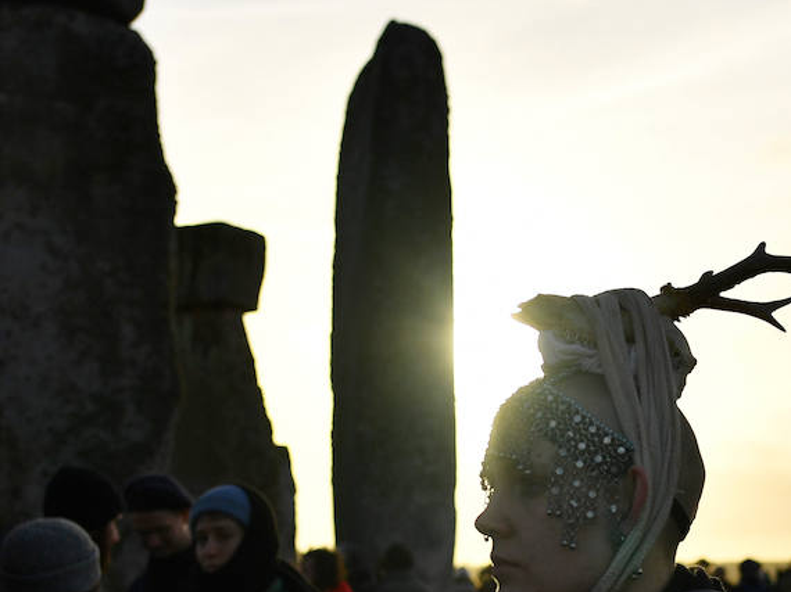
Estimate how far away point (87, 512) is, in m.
4.691
